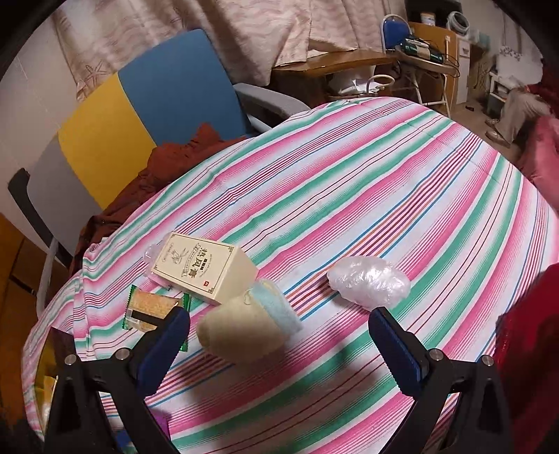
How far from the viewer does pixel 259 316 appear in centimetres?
14.9

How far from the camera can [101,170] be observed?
2.033 ft

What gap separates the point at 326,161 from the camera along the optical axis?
28.3 cm

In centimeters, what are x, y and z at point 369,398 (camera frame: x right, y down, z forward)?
(7.2, 12.3, 12.8)

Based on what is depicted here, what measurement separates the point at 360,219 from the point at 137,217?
377 mm

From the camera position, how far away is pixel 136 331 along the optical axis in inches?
8.63

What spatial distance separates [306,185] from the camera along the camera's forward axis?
267mm

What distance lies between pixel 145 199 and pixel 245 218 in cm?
49.3

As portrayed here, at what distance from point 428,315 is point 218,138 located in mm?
660

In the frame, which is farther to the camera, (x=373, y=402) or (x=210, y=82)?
(x=210, y=82)

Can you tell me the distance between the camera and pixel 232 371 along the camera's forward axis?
0.560 feet

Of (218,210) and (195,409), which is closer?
(195,409)

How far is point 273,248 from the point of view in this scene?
0.757 feet

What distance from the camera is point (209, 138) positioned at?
57.1cm

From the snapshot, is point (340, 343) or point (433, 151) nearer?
point (340, 343)

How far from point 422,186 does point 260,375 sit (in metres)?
0.28

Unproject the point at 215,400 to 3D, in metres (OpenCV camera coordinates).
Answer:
(-0.059, 0.146, 0.157)
